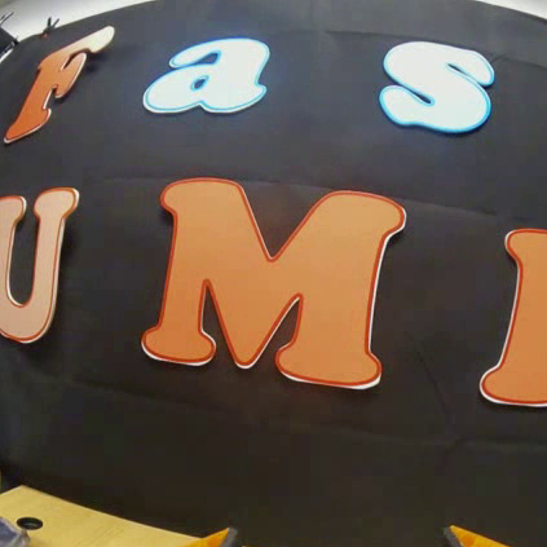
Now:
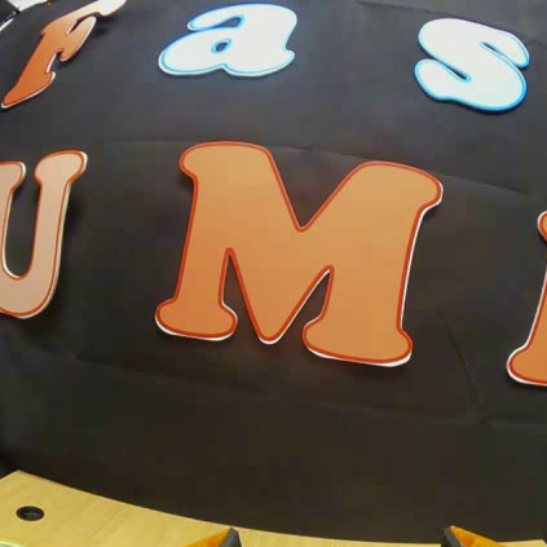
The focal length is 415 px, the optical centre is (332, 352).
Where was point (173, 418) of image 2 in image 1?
[162, 438]
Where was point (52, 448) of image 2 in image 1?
[52, 465]
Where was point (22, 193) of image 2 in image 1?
[23, 226]
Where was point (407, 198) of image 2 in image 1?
[372, 226]
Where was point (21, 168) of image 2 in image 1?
[22, 203]
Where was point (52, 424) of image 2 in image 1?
[52, 443]
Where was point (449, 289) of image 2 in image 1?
[416, 312]
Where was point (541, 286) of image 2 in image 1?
[511, 306]
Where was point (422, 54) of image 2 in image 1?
[387, 81]
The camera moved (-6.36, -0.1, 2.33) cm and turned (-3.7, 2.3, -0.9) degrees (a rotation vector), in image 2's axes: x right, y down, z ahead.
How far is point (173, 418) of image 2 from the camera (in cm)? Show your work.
Match in image 1: (162, 438)
Lens distortion: too large to triangulate
Depth by eye ≈ 62.4 cm
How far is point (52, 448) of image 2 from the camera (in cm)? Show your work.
Match in image 1: (52, 465)
Lens distortion: too large to triangulate
Depth by eye ≈ 66.5 cm
